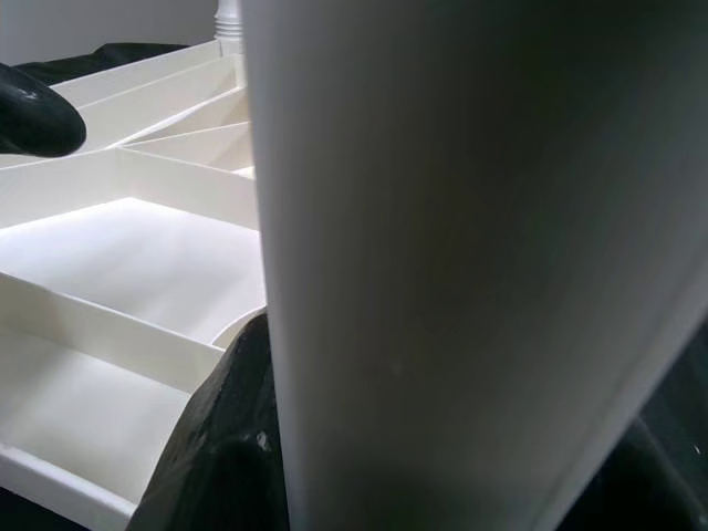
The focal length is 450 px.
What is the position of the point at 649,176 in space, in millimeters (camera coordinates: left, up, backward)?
(-30, 8, -46)

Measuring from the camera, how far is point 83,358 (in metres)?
0.19

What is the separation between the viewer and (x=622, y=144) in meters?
0.04

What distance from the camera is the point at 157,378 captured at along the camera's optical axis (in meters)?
0.18

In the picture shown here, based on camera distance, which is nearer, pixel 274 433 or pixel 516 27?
pixel 516 27

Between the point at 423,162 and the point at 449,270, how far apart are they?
0.01 meters

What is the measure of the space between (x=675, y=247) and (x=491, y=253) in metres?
0.02

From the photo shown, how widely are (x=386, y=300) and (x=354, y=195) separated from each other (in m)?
0.01

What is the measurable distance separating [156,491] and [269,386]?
0.02 m

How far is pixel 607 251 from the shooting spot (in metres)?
0.05

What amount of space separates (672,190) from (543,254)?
0.047 ft

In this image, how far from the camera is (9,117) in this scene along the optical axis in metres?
0.11

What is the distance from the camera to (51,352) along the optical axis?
189 mm

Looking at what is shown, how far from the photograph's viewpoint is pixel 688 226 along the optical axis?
49mm

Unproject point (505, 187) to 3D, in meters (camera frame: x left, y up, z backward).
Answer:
(-0.015, 0.007, -0.046)

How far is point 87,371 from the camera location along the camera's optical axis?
18.4cm

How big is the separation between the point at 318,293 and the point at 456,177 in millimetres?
23

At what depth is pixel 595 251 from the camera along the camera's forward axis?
1.93 inches

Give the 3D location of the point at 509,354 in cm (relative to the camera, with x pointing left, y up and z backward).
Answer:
(-1.9, -1.2, -5.5)
